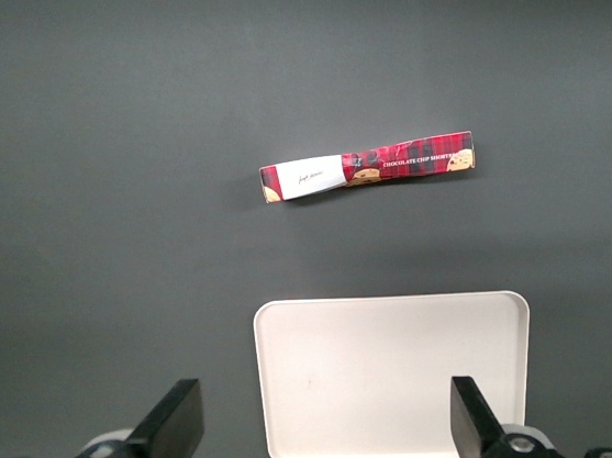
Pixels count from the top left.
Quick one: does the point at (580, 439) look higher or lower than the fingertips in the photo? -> Lower
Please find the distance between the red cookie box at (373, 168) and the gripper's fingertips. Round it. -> Roughly 39 centimeters
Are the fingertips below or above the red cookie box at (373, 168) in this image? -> Below
